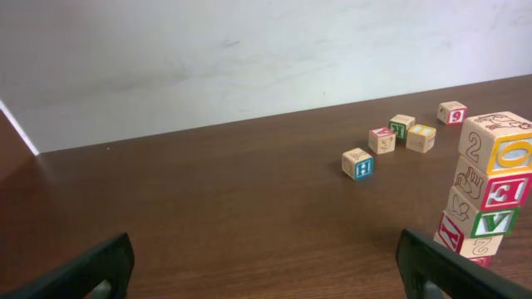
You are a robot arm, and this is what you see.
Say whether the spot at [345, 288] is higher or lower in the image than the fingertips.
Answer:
Lower
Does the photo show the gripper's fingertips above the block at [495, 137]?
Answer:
No
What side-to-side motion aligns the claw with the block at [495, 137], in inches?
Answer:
Right 5.6 inches
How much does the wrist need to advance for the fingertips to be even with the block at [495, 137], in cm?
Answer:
8.2 centimetres
